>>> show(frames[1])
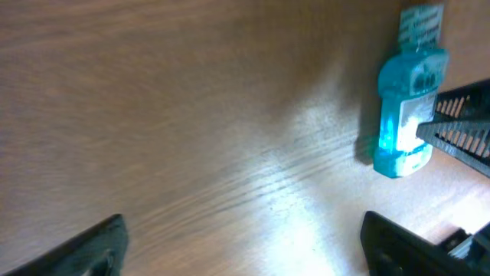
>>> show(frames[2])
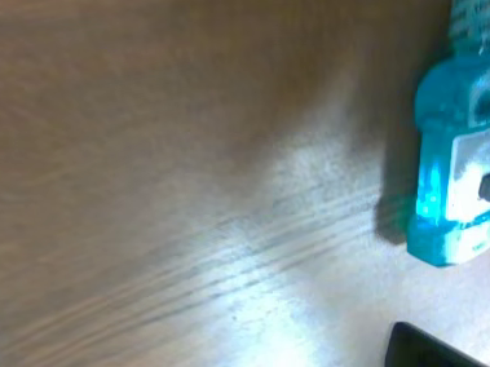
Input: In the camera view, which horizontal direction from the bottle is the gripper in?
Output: Left.
